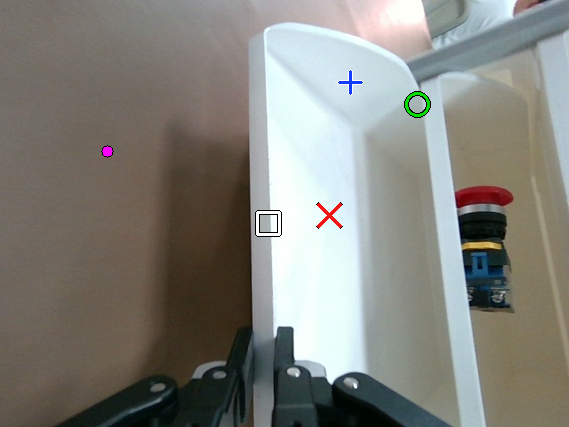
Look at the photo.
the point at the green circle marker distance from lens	24.5cm
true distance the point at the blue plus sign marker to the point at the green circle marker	5.4cm
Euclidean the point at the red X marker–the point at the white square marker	9.6cm
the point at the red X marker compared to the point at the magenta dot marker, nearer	The point at the magenta dot marker
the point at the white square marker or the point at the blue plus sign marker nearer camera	The point at the white square marker
